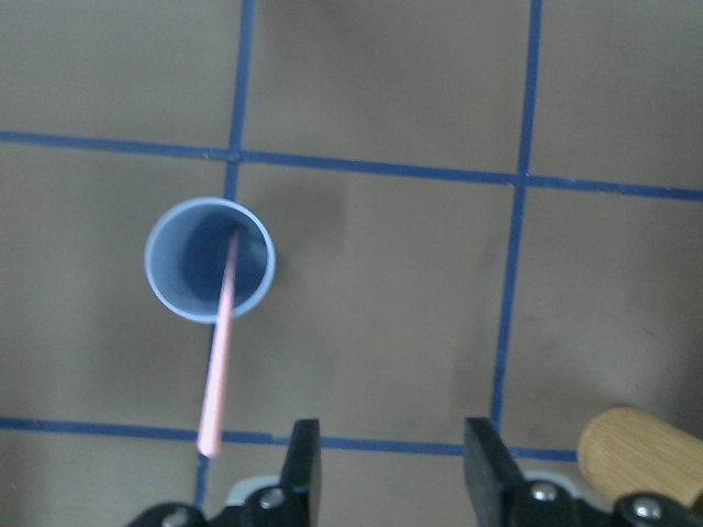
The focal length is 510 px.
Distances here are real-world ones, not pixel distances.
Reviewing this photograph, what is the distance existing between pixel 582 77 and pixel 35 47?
45.0cm

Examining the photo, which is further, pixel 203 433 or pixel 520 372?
pixel 520 372

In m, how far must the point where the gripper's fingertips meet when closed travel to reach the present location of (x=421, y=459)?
0.303

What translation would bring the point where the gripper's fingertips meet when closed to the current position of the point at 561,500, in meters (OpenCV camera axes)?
(0.033, -0.006, -0.049)

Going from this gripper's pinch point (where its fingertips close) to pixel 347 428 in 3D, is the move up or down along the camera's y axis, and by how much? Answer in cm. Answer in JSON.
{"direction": "down", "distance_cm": 8.2}

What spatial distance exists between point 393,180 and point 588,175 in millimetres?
166

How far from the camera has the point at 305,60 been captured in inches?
16.47

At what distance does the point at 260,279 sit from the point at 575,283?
0.876ft

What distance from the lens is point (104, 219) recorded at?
420mm

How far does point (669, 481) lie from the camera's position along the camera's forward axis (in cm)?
34.7

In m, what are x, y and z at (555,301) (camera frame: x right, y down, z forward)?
(0.173, 0.031, 0.437)

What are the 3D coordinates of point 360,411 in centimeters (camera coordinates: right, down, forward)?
(0.7, 12.5, 43.5)

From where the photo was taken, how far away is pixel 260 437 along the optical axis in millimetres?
434

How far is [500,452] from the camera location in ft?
0.440

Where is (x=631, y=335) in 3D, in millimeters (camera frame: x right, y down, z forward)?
(241, 61, 441)

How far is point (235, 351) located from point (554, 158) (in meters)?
0.315

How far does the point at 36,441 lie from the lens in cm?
42.7

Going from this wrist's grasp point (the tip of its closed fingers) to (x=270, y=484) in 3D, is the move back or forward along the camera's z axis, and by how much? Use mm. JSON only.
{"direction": "back", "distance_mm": 29}

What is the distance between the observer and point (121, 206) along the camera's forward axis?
16.52 inches

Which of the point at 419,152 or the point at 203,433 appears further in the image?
the point at 419,152

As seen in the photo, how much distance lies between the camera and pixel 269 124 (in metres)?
0.420

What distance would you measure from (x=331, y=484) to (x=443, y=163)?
29.0cm

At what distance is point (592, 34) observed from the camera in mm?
426
